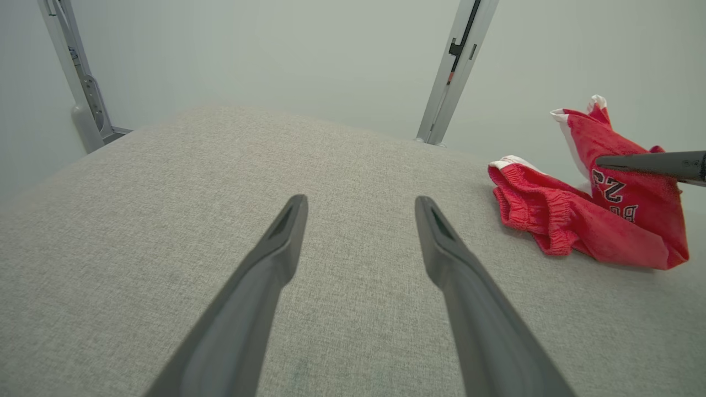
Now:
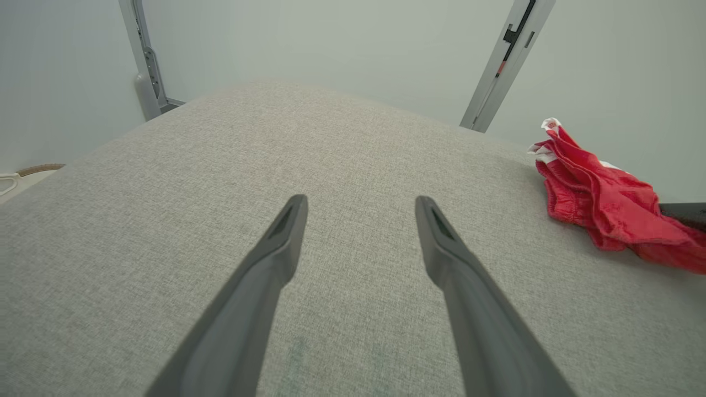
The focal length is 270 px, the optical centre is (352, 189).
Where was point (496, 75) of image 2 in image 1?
[447, 83]
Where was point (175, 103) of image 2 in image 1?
[122, 132]
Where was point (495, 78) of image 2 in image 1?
[446, 86]
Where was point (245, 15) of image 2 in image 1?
[190, 37]
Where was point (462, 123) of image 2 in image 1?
[418, 134]
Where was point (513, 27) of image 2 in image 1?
[456, 41]
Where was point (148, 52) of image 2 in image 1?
[88, 80]
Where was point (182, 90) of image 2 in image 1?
[127, 118]
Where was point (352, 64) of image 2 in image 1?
[306, 82]
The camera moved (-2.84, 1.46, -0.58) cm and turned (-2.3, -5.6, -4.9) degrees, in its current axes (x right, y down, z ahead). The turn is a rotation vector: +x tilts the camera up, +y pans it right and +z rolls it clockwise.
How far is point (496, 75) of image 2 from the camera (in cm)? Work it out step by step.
Same point in image 1: (447, 83)
Lens distortion: small
With the camera's turn undone = (447, 83) rotated by (2.3, 5.6, 4.9) degrees = (490, 76)
Parallax in x = 490 - 496 = -6 px, too small to triangulate
Depth by eye ≈ 66.6 cm
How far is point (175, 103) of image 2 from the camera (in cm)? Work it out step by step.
Same point in image 1: (122, 132)
Lens distortion: small
With the camera's turn undone = (122, 132) rotated by (2.3, 5.6, 4.9) degrees = (168, 108)
Parallax in x = 168 - 175 = -7 px, too small to triangulate
Depth by eye ≈ 93.1 cm
